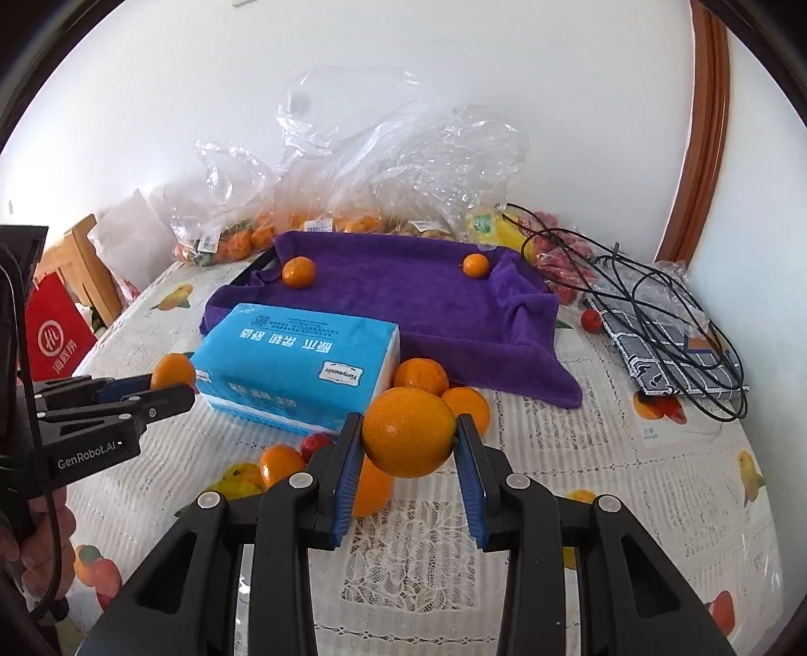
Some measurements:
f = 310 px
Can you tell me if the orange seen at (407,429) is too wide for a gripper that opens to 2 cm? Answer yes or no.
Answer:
Yes
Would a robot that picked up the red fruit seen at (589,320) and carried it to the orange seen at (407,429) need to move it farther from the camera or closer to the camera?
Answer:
Closer
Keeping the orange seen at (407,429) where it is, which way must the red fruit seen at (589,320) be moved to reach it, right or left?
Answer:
Left
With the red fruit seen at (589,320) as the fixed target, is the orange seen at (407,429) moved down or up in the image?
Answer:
Up
